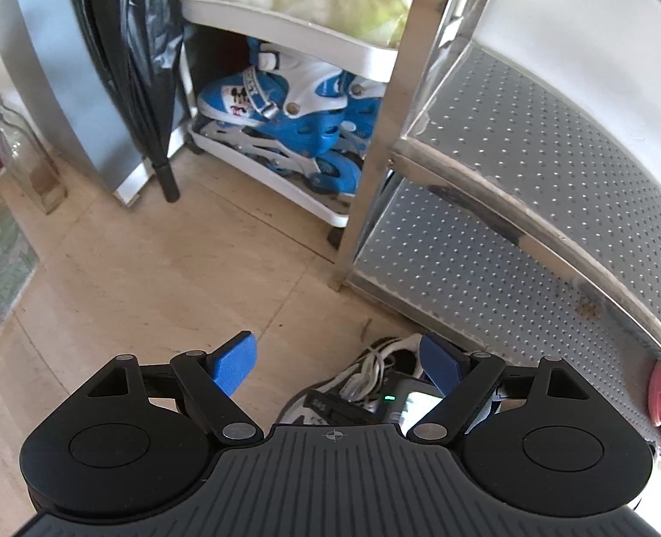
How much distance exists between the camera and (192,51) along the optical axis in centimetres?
37.0

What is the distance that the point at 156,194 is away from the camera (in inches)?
20.75

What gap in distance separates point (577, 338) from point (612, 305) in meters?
0.337

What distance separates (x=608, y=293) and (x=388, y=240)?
322mm

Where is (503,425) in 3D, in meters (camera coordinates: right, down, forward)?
(0.039, 0.036, 0.060)

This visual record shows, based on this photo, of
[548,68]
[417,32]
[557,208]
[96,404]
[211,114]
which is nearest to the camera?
[96,404]

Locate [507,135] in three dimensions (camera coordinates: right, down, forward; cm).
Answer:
(15.7, -11.8, 24.0)

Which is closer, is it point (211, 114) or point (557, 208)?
point (557, 208)

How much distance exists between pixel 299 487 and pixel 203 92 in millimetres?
509

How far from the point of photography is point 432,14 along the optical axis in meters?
0.117

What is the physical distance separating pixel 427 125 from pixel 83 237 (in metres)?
0.601

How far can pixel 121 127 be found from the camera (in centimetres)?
37.3

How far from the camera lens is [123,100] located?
304mm

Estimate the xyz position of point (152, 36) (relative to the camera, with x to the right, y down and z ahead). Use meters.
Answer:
(-0.193, -0.246, 0.240)

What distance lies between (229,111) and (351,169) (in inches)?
7.69

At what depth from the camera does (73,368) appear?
0.392 meters

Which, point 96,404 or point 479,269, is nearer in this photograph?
point 96,404

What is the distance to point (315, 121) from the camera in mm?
384

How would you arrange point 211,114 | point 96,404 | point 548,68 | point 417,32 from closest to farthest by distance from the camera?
point 96,404
point 417,32
point 548,68
point 211,114

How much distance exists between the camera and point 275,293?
1.576 ft

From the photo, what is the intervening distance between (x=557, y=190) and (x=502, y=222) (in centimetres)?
8.0

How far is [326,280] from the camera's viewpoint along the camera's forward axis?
0.497 m

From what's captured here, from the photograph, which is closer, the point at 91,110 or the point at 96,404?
the point at 96,404
